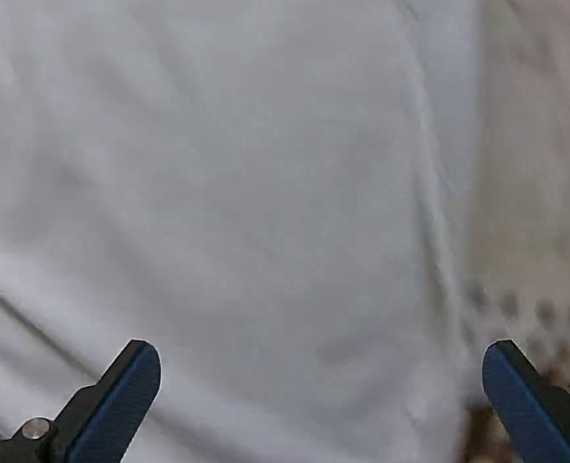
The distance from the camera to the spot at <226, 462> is 14.9 centimeters.
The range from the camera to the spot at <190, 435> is 14.9 centimeters.
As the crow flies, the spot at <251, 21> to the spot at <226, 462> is 18.9 centimeters.
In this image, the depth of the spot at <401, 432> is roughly 14.7 centimeters.
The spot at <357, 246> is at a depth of 15.2 centimeters.
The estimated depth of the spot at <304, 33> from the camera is 15.7 centimeters.
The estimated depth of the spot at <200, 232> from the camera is 15.4 centimeters.
